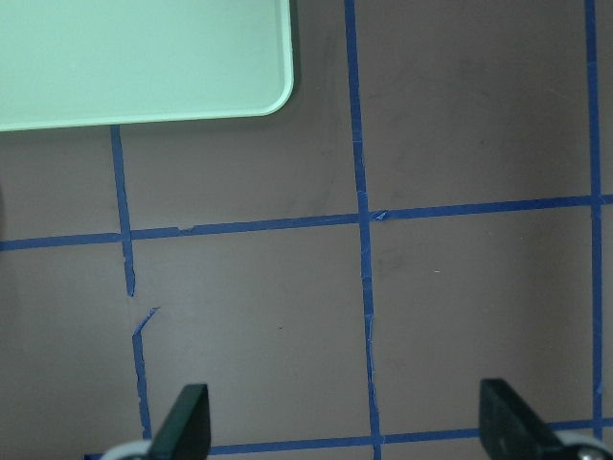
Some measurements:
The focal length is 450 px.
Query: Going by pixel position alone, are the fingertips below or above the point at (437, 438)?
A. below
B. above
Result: B
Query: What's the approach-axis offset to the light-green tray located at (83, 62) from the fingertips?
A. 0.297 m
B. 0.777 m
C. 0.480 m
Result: A
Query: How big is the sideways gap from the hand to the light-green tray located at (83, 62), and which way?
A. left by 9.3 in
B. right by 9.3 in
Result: A
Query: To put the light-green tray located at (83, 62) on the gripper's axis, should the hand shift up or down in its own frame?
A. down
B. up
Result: B
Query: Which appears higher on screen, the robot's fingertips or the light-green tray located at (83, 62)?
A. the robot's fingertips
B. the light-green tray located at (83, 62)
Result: B
